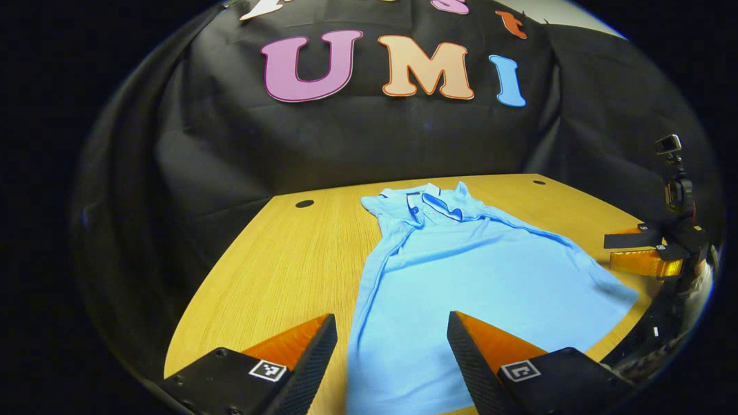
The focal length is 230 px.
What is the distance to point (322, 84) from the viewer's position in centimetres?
57.9

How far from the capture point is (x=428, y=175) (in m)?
0.734

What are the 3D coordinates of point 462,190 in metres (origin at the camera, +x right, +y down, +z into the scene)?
(0.241, -0.055, 0.534)

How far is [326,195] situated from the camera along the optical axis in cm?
65.4

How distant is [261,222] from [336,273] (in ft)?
1.018

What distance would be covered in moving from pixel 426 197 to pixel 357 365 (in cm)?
42.9

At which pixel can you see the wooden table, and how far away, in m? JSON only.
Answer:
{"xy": [277, 264], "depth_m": 0.330}

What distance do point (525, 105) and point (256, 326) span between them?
1093 millimetres

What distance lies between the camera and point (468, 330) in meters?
0.100

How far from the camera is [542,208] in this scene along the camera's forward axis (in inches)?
16.60

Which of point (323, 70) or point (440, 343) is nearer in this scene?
point (440, 343)

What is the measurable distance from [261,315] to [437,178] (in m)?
0.679

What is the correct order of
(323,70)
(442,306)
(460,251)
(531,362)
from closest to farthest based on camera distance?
1. (531,362)
2. (442,306)
3. (460,251)
4. (323,70)

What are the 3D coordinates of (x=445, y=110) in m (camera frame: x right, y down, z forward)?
(0.248, -0.383, 0.658)

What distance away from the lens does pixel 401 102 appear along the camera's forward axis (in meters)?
0.639

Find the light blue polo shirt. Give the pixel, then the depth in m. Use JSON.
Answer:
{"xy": [464, 284], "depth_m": 0.242}

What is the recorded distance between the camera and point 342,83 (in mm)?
587

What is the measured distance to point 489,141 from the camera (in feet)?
2.302

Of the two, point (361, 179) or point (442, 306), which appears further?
point (361, 179)
